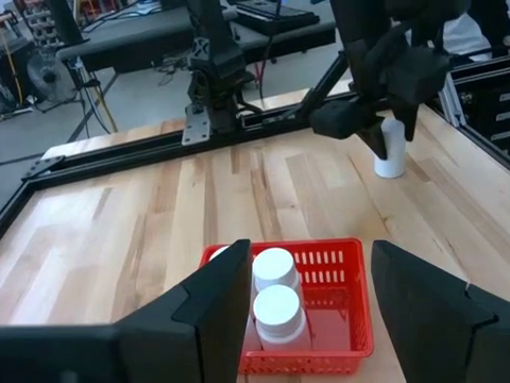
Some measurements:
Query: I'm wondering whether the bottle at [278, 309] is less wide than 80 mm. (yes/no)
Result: Yes
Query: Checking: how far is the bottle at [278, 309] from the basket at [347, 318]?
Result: 113 mm
